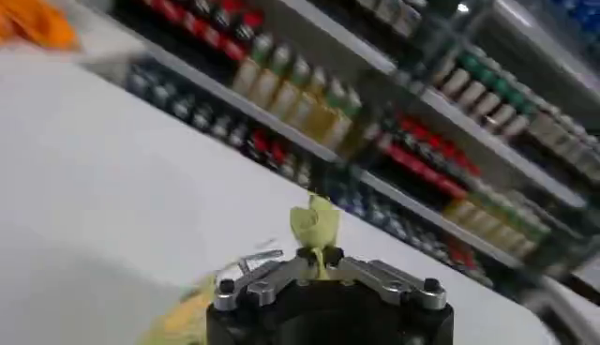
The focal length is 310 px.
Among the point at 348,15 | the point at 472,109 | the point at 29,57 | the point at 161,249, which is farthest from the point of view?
the point at 472,109

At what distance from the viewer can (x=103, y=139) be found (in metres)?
0.41

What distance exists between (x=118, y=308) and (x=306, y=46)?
1189 millimetres

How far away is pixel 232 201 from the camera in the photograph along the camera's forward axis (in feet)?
1.51

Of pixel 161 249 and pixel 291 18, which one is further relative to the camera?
pixel 291 18

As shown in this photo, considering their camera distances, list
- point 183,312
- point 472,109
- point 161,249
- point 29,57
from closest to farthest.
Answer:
point 183,312, point 161,249, point 29,57, point 472,109

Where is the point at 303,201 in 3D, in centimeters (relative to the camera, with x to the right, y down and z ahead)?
(0.5, 4.6, 57.9)

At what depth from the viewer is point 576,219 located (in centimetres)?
126.2

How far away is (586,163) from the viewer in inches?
47.04

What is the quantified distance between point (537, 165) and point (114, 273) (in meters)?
1.43

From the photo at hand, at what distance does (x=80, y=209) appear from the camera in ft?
1.01

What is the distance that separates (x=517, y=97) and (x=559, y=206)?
603 millimetres

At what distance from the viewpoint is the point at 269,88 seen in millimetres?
1038

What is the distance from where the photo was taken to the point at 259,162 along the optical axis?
44.57 inches

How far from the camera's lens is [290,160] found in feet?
4.10

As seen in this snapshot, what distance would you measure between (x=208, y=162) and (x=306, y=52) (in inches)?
35.72

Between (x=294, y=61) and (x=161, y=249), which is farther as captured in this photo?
(x=294, y=61)

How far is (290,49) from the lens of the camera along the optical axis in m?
1.14

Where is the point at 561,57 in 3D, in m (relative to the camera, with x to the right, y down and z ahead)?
(0.899, -0.411, 1.061)

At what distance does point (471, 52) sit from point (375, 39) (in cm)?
33.3

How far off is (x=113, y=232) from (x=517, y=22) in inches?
50.09

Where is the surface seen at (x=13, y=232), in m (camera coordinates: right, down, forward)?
(-0.240, 0.046, 0.257)
